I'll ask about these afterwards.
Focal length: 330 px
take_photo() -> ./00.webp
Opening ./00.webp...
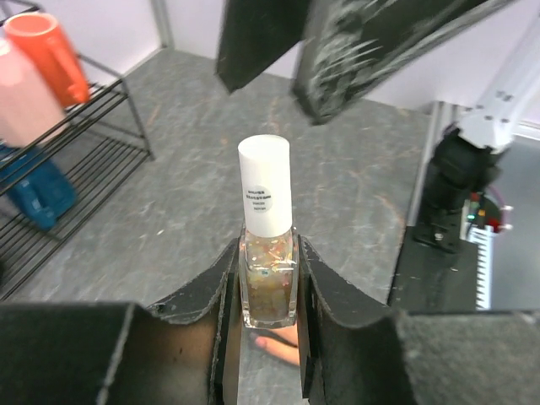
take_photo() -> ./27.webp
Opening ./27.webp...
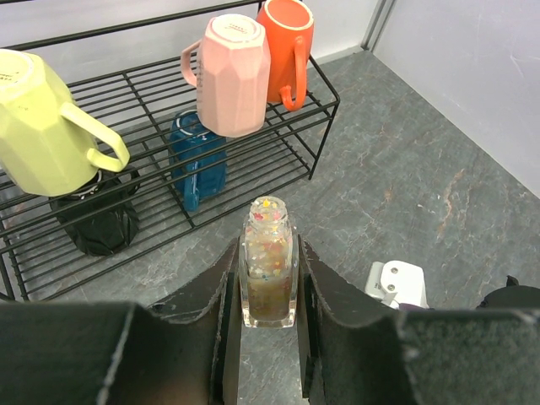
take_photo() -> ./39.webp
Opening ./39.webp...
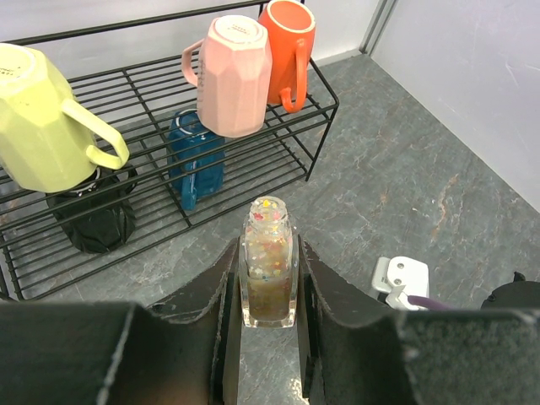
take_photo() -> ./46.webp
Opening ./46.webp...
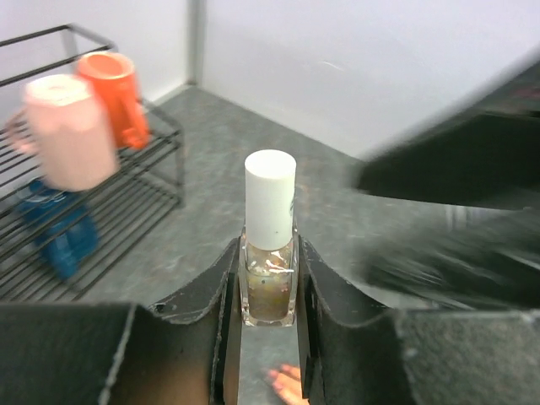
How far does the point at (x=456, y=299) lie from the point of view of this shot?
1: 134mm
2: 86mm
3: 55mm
2
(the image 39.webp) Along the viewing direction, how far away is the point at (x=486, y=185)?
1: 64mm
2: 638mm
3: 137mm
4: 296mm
2
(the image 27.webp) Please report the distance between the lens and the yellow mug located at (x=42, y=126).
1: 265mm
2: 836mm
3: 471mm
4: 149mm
1
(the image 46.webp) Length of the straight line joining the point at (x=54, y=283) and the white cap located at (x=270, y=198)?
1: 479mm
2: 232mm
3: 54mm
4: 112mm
1
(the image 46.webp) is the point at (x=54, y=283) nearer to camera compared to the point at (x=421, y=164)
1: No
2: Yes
1
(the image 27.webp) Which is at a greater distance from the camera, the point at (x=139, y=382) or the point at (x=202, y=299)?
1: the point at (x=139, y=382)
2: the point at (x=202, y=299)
2
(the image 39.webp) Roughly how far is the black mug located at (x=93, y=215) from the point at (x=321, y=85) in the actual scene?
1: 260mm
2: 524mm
2
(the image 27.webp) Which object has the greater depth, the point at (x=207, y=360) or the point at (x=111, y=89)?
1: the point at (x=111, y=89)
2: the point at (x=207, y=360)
1
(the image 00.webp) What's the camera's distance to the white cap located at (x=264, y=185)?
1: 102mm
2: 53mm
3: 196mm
1
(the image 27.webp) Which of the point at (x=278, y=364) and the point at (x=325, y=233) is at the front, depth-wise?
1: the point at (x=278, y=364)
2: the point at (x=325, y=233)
1
